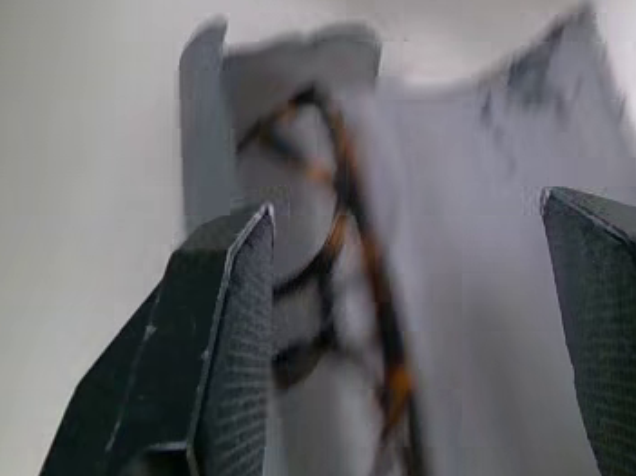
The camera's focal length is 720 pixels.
**Report the depth value at the spot at pixel x=245, y=290. Use millimetres. Tell me briefly.**
Roughly 80 mm from the viewpoint.

**camera to the spot at pixel x=158, y=404 distance pls
Use millimetres. Tell me briefly.**
The camera is 64 mm from the spot at pixel x=158, y=404.

**Is the gap between the camera and the spot at pixel x=397, y=460 smaller than 80 mm? Yes or no?**
no

**checking depth order, the spot at pixel x=408, y=379 or the spot at pixel x=408, y=76 nearer the camera? Tell me briefly.**
The spot at pixel x=408, y=379 is nearer.

**What's the camera depth reading for the spot at pixel x=627, y=415? Use millimetres. Tell me briefly.**
75 mm.

**How far back from the lens is the spot at pixel x=203, y=312? Use millimetres. Tell me briefly.**
I'd say 71 mm.

